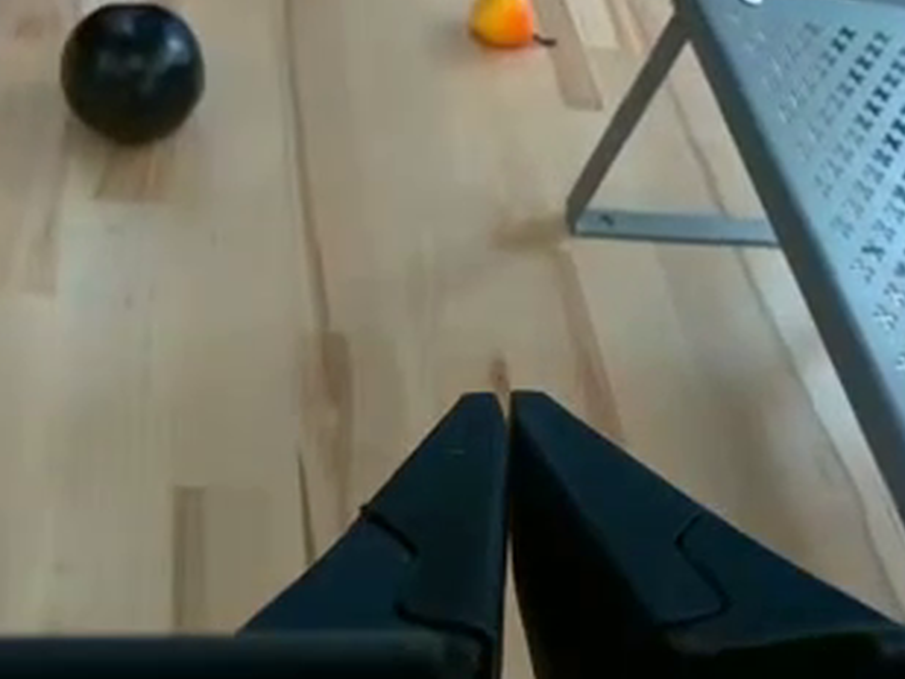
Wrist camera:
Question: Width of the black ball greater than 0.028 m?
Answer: Yes.

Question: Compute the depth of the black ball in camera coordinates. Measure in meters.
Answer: 0.383 m.

